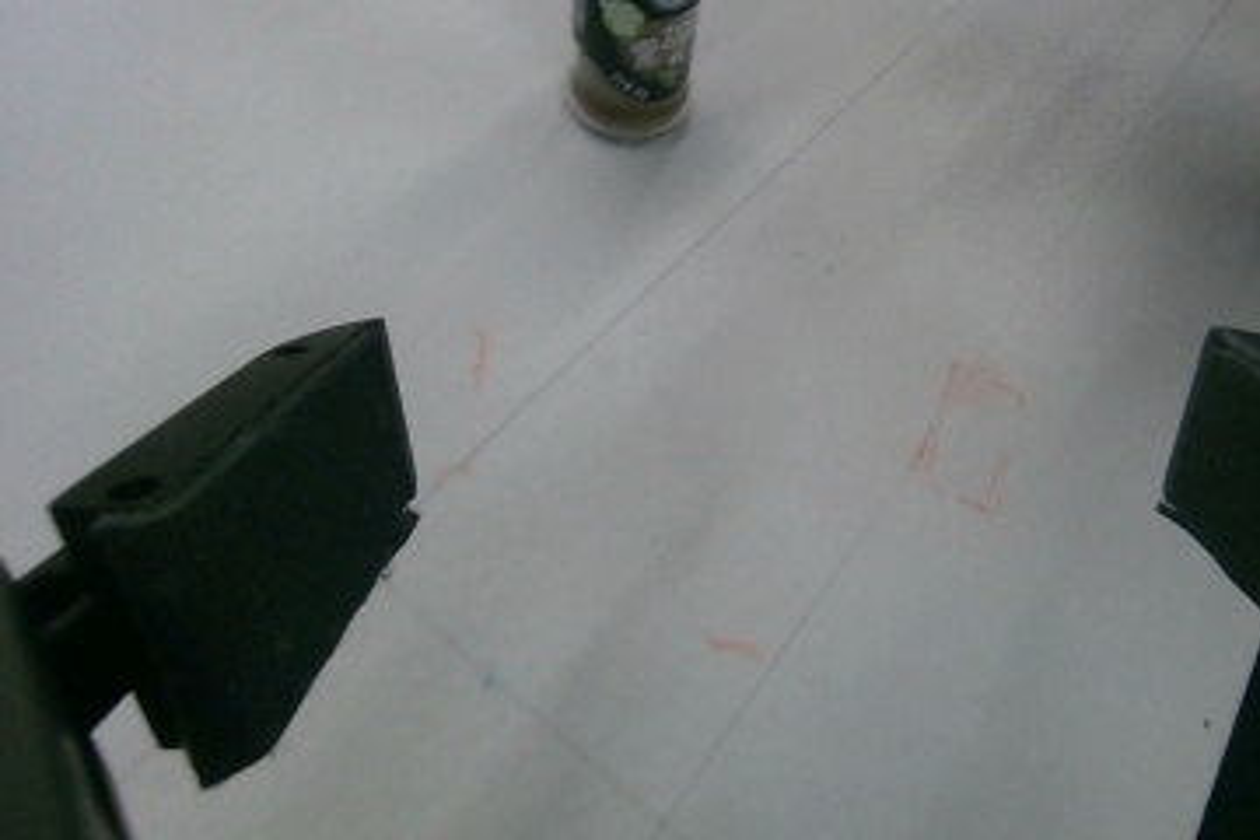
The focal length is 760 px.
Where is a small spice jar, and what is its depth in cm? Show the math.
Location: (635, 33)
Endpoints: (574, 64), (686, 73)
Span in pixels = sqrt((686 - 574)^2 + (73 - 64)^2) = 112 px
Physical span: about 3.4 cm
Distance = focal length * physical span / span in pixels = 760 * 3.4 / 112 = 23.1 cm
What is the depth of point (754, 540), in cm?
19.6
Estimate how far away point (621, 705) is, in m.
0.172
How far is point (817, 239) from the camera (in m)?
0.246
